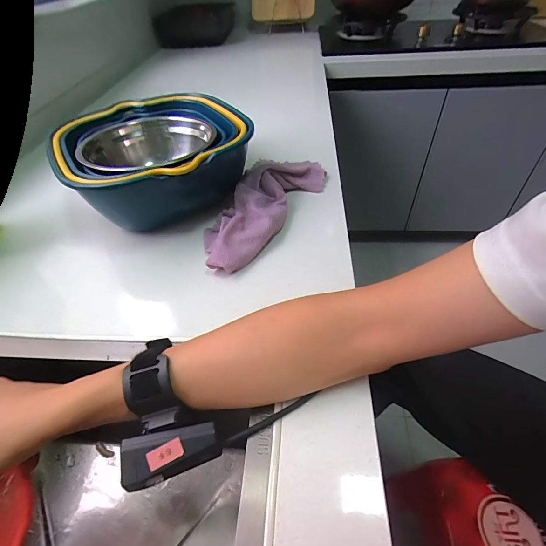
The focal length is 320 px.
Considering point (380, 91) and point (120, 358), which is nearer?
point (120, 358)

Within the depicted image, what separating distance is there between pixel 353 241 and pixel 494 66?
0.786 meters

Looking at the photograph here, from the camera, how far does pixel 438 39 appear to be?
1.067 metres

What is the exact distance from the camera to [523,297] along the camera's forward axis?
16.6 cm

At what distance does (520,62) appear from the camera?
1.006m

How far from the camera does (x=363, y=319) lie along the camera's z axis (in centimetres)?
23.0

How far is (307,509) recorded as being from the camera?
21.6 cm

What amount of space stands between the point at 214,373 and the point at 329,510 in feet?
0.391

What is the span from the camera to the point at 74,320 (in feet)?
1.520

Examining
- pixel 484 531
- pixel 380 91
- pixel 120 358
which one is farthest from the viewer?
pixel 380 91

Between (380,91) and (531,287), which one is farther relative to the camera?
(380,91)

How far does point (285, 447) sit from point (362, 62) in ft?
3.763

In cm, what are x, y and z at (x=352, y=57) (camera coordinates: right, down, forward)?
(25.3, -68.7, 102.4)

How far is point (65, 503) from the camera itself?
40.4cm

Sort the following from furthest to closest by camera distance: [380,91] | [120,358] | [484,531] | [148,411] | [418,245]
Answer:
[418,245]
[380,91]
[484,531]
[120,358]
[148,411]

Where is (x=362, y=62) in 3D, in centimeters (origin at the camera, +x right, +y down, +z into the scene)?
(28.4, -66.8, 102.0)

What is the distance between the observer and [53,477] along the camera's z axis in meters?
0.423

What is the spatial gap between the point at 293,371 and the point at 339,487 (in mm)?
83

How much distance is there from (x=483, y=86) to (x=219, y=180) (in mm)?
1087

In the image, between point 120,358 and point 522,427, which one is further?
point 522,427

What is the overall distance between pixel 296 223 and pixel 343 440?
267mm

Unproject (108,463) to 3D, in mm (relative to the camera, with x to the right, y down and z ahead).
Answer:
(-219, 254, 428)

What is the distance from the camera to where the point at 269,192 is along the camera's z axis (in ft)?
1.428
